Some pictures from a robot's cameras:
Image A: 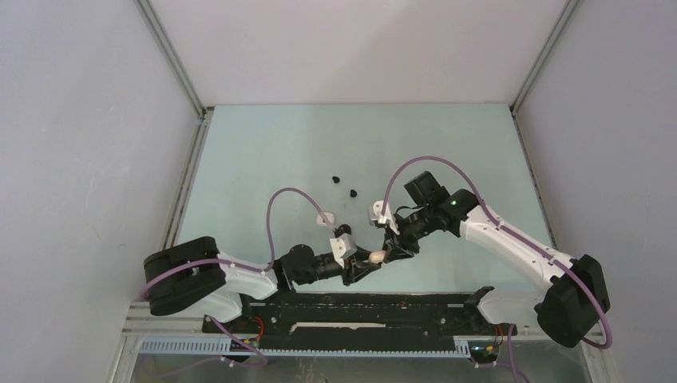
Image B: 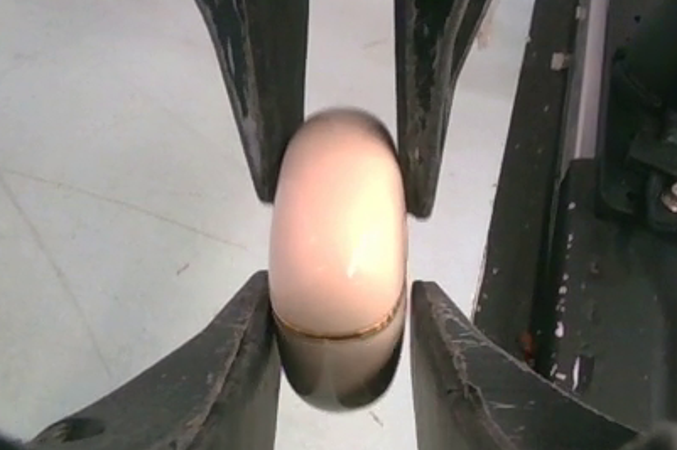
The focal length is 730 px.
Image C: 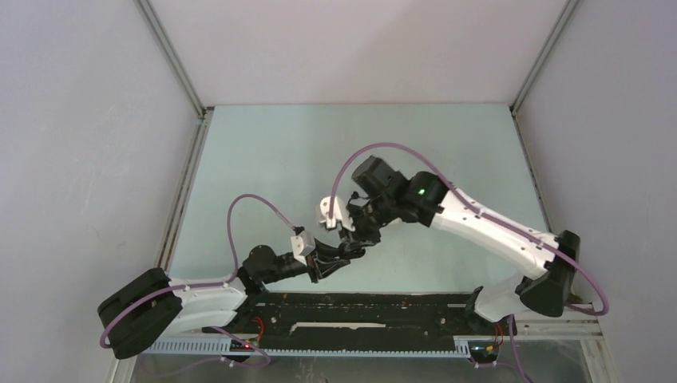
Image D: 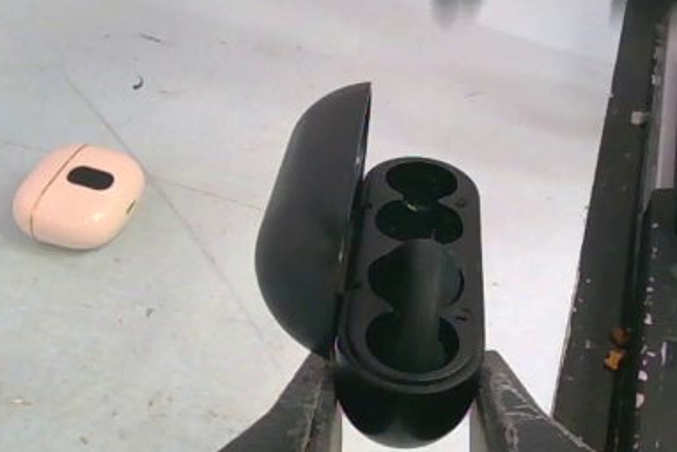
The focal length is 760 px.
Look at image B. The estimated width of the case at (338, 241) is 22 millimetres.
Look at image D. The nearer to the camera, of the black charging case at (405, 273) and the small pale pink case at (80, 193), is the black charging case.
